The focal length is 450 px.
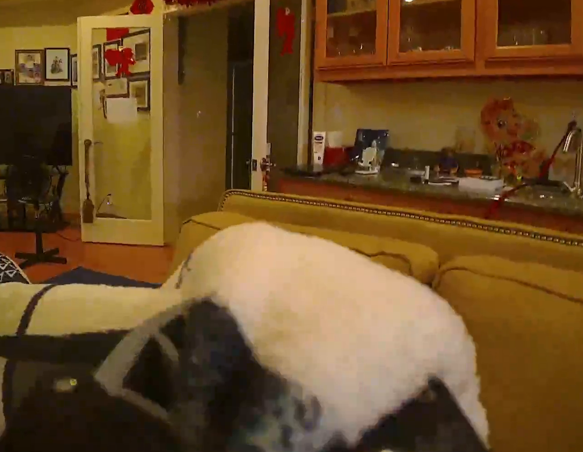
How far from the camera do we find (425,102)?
2.35 metres

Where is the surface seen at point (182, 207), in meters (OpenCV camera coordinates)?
(-0.999, -0.157, 4.043)

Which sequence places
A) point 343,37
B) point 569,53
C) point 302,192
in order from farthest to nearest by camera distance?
point 343,37
point 302,192
point 569,53

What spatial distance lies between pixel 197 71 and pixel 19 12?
7.736 ft

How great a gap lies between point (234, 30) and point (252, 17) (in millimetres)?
463

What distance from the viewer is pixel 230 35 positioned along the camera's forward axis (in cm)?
391.5

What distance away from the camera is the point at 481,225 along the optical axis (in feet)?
3.12

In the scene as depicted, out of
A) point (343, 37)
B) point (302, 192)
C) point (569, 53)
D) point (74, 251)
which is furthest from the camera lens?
point (74, 251)

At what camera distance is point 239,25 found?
372.3 centimetres

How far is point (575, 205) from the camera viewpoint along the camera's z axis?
4.960ft

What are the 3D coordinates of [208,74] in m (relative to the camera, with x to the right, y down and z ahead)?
(-0.763, -1.412, 3.996)

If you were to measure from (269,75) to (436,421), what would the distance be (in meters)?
2.40

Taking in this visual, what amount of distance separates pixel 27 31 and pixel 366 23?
416.2 cm

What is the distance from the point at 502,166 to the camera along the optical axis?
84.99 inches

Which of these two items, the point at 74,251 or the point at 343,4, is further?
the point at 74,251

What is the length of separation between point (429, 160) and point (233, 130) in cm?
238.9

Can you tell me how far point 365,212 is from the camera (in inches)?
42.76

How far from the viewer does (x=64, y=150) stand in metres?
4.06

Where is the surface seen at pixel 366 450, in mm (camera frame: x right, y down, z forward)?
(13, 37, 75)

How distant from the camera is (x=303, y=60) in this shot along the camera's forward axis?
254.6cm

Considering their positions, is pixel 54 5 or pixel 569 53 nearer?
pixel 569 53

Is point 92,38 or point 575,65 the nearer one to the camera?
point 575,65

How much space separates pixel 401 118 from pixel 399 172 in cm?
45.2
